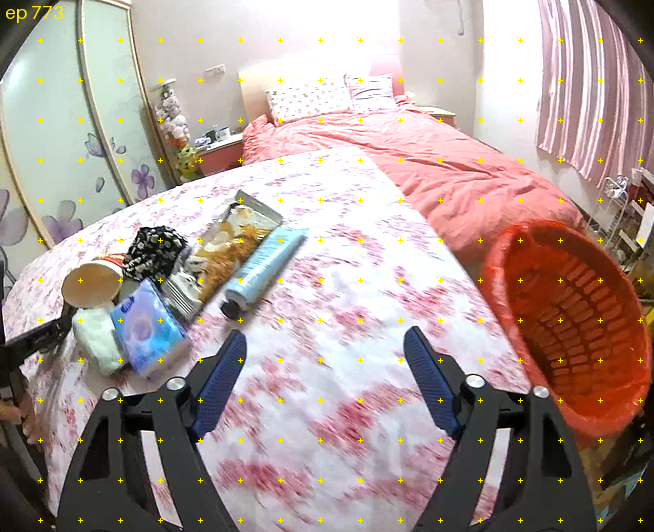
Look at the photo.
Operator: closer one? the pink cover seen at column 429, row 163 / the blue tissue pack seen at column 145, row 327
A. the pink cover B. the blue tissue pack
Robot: B. the blue tissue pack
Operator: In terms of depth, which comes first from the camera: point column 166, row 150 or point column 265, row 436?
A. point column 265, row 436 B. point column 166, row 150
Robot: A. point column 265, row 436
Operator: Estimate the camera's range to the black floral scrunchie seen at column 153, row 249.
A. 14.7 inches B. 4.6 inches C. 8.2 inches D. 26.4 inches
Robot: C. 8.2 inches
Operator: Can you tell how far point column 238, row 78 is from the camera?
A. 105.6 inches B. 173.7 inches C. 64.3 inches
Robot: C. 64.3 inches
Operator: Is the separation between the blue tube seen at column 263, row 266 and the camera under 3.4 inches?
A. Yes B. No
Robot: B. No
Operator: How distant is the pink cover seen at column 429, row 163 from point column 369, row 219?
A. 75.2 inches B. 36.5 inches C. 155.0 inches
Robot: B. 36.5 inches
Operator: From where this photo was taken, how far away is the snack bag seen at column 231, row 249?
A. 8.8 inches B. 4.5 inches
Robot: A. 8.8 inches
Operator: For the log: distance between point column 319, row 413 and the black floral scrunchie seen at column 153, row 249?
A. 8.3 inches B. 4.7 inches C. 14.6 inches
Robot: A. 8.3 inches
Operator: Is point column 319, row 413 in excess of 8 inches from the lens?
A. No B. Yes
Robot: A. No
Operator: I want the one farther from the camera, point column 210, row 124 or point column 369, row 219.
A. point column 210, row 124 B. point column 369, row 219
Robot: A. point column 210, row 124
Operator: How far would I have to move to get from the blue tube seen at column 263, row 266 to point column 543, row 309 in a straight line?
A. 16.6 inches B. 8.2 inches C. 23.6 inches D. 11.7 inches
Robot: A. 16.6 inches
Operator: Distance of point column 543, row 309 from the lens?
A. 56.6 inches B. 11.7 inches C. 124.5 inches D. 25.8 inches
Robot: B. 11.7 inches
